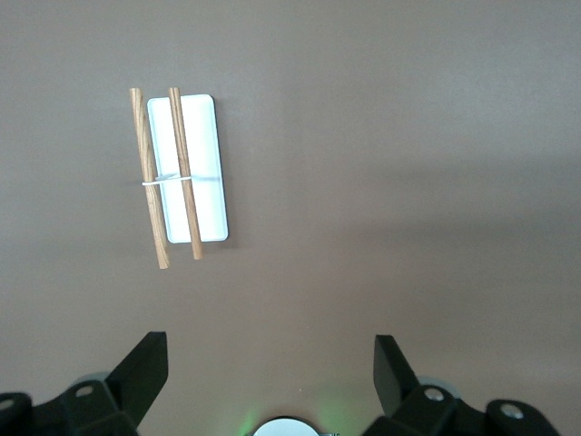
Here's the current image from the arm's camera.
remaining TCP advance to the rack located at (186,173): 0.330 m
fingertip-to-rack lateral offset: left: 0.137 m
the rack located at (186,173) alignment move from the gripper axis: left: 0.137 m, up: 0.101 m
